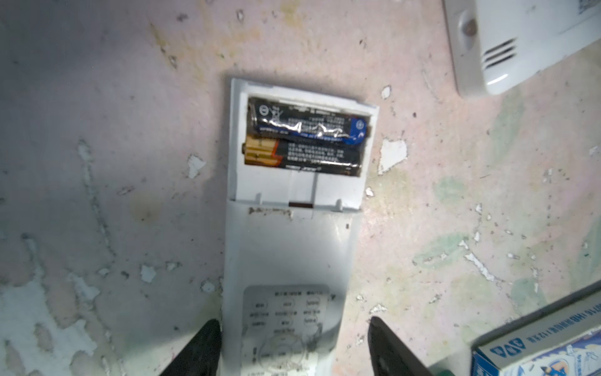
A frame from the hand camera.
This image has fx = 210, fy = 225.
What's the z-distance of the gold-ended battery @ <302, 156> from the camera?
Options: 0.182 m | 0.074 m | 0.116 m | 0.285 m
0.074 m
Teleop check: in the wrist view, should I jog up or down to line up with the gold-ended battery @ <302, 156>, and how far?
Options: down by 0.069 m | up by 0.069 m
up by 0.069 m
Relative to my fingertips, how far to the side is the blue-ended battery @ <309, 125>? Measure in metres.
right by 0.007 m
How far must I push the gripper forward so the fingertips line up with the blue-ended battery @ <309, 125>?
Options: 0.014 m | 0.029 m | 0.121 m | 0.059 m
0.014 m
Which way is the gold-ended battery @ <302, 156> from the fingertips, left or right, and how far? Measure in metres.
right by 0.004 m
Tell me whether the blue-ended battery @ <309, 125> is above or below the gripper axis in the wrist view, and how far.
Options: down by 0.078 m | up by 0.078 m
up by 0.078 m
